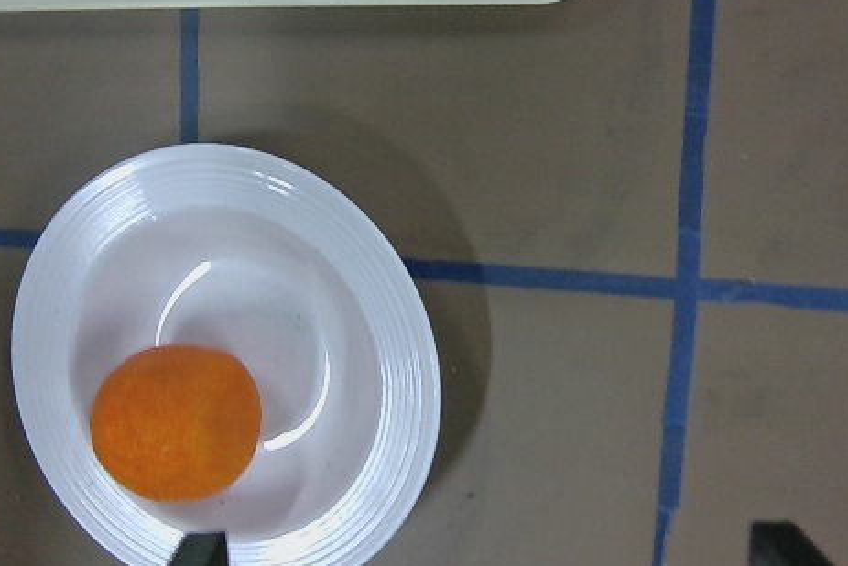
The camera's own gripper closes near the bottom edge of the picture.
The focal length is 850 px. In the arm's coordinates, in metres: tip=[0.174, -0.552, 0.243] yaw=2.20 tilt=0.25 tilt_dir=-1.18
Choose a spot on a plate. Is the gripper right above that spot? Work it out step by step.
Plate: at (217, 246)
Going straight down, the gripper lands at: (574, 332)
Offset right in the picture ≈ -0.171 m
Offset up in the picture ≈ 0.043 m
Picture right, in the arm's axes = (cos(yaw), sin(yaw)) = (cos(2.20), sin(2.20)) = (-0.589, 0.808)
Picture up, in the arm's axes = (-sin(yaw), cos(yaw)) = (-0.808, -0.589)
Move = offset right · picture right + offset up · picture up = -0.171 · (-0.589, 0.808) + 0.043 · (-0.808, -0.589) = (0.066, -0.163) m
New position = tip + move = (0.174, -0.552) + (0.066, -0.163) = (0.240, -0.715) m
Distance to move = √(0.066² + (-0.163)²) = 0.176 m
Lined up (within 0.02 m)? 0.176 ≥ 0.02, so no
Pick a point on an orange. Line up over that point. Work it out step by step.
Orange: at (174, 411)
Going straight down, the gripper lands at: (574, 332)
Offset right in the picture ≈ -0.172 m
Offset up in the picture ≈ -0.027 m
Picture right, in the arm's axes = (cos(yaw), sin(yaw)) = (cos(2.20), sin(2.20)) = (-0.589, 0.808)
Picture up, in the arm's axes = (-sin(yaw), cos(yaw)) = (-0.808, -0.589)
Move = offset right · picture right + offset up · picture up = -0.172 · (-0.589, 0.808) + (-0.027) · (-0.808, -0.589) = (0.123, -0.123) m
New position = tip + move = (0.174, -0.552) + (0.123, -0.123) = (0.297, -0.675) m
Distance to move = √(0.123² + (-0.123)²) = 0.174 m
Lined up to begin with (within 0.02 m)? 0.174 ≥ 0.02, so no
